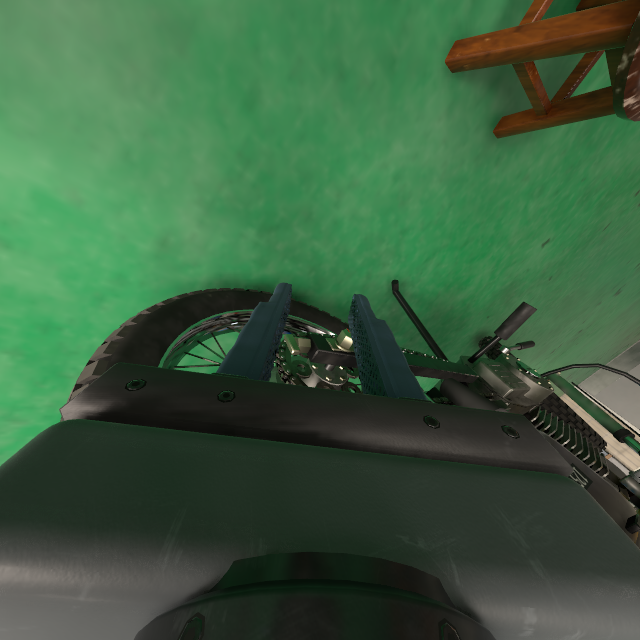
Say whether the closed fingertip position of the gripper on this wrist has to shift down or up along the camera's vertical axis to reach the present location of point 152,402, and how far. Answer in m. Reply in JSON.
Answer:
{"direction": "down", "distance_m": 0.035}

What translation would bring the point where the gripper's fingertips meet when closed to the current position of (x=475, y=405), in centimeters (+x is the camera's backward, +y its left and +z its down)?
(-11.1, -19.3, 12.1)

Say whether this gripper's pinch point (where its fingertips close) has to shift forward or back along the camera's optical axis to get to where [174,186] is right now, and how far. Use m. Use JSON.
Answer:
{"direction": "forward", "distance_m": 0.220}

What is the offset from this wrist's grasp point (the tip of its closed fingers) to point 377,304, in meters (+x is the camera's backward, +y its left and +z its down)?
(-0.621, -0.185, -0.036)

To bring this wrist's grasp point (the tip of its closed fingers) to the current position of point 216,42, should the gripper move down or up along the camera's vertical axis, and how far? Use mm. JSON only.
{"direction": "up", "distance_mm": 365}

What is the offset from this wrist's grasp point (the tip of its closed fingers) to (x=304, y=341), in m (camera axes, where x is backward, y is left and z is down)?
(-0.130, 0.021, 0.043)

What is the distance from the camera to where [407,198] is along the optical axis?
2.059 ft

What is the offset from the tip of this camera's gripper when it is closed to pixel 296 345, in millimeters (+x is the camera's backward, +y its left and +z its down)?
(-123, 31, 47)

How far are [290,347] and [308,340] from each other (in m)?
0.029

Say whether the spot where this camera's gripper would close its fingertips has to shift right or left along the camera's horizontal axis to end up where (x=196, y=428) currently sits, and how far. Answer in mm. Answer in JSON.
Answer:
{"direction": "left", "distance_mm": 30}

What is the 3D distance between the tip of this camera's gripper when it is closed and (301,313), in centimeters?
40.1

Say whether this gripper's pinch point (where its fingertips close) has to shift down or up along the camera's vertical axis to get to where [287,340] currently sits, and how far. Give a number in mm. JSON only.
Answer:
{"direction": "down", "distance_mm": 41}

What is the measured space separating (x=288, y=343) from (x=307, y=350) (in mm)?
28

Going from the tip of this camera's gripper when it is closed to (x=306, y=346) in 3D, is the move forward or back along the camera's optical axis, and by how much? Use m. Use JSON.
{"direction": "forward", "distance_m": 0.129}

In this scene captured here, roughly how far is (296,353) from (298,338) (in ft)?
0.069

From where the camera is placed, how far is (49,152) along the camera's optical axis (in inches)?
13.77

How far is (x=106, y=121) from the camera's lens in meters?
0.354

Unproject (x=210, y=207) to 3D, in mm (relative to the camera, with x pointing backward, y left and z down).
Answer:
(-468, 200, -206)

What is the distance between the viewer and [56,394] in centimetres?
57.0

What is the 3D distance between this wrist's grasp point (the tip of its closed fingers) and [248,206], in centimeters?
37.7
